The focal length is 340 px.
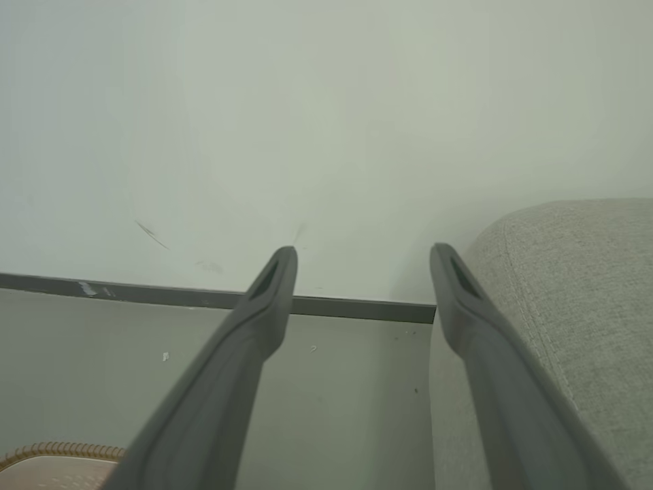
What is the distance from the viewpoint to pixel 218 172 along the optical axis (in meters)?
0.470

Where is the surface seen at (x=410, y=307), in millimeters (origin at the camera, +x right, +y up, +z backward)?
(144, -106, -569)

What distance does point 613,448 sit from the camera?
0.431 feet

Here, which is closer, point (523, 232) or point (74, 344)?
point (523, 232)

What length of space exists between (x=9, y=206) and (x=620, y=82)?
881 millimetres

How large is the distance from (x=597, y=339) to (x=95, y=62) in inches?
21.35

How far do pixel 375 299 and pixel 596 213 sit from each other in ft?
1.216

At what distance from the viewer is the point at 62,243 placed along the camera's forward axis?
630mm

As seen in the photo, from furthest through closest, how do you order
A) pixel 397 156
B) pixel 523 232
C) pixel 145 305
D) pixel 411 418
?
pixel 145 305, pixel 411 418, pixel 397 156, pixel 523 232

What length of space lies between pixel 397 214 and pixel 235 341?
1.316 ft

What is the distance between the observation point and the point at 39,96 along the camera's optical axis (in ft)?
1.466

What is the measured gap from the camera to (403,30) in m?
0.322

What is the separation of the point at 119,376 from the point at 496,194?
0.629 m

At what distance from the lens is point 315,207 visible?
1.565ft

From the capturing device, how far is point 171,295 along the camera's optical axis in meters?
0.664

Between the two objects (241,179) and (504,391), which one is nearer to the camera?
(504,391)

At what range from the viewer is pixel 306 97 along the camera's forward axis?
0.382 meters

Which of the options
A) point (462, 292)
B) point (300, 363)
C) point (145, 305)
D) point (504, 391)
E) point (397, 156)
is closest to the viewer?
point (504, 391)

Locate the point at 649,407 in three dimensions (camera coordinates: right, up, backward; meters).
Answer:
(0.139, -0.070, -0.134)

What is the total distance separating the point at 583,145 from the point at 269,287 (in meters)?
0.411

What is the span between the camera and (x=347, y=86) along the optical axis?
0.365 metres

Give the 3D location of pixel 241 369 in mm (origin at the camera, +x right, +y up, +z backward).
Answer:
(-18, -27, -76)
